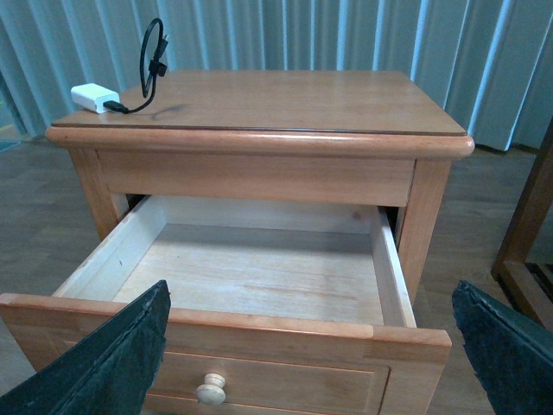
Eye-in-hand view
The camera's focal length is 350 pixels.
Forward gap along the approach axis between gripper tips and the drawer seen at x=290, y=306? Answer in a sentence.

The gripper's remaining advance to be level with the drawer is 229 mm.

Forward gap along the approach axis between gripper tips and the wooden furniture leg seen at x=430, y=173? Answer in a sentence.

The gripper's remaining advance to be level with the wooden furniture leg seen at x=430, y=173 is 275 mm.

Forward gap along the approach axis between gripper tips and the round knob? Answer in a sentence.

The gripper's remaining advance to be level with the round knob is 95 mm.

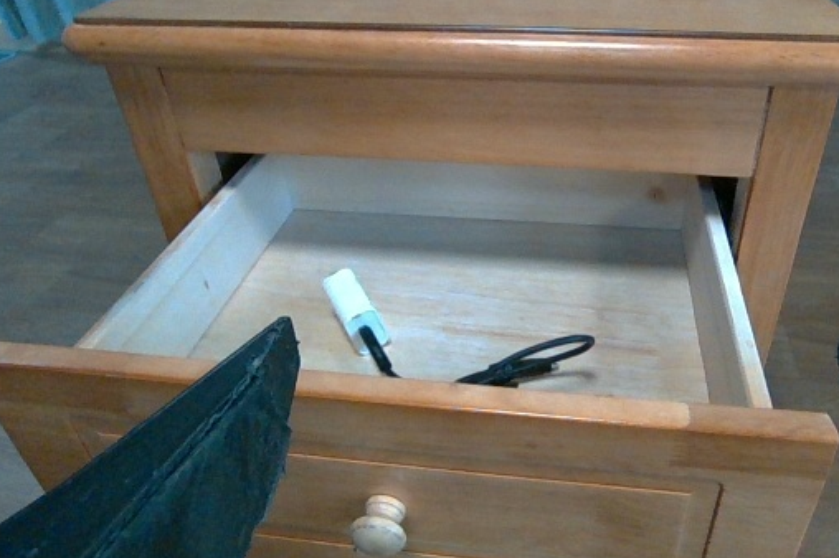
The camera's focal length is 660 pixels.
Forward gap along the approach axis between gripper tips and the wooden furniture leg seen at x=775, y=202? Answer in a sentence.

The gripper's remaining advance to be level with the wooden furniture leg seen at x=775, y=202 is 278 mm.

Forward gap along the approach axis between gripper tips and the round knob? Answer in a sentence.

The gripper's remaining advance to be level with the round knob is 94 mm.

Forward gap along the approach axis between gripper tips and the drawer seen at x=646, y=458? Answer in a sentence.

The gripper's remaining advance to be level with the drawer is 98 mm.

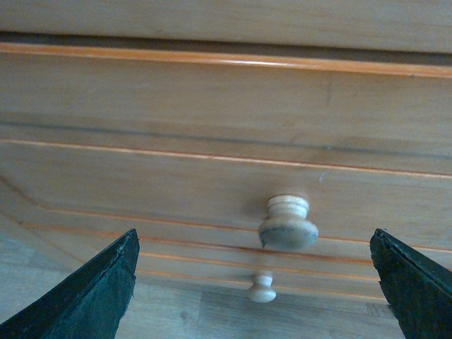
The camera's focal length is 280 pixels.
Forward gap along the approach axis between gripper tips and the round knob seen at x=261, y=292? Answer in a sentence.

The gripper's remaining advance to be level with the round knob seen at x=261, y=292 is 87 mm.

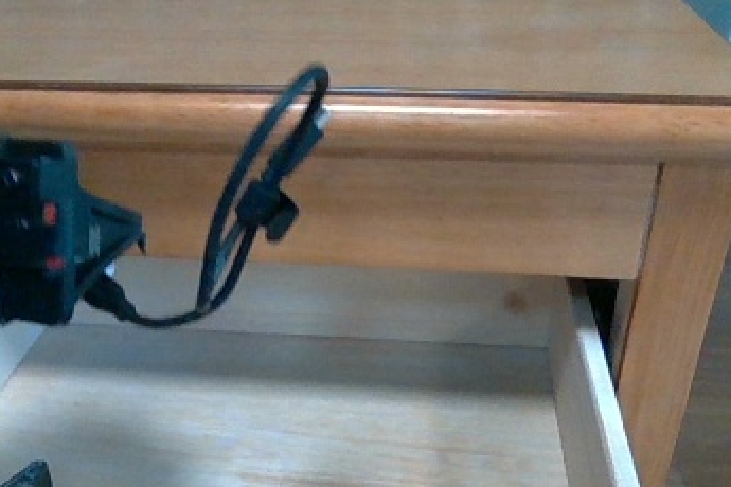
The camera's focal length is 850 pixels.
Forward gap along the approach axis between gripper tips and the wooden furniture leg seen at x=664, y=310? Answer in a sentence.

The gripper's remaining advance to be level with the wooden furniture leg seen at x=664, y=310 is 278 mm.

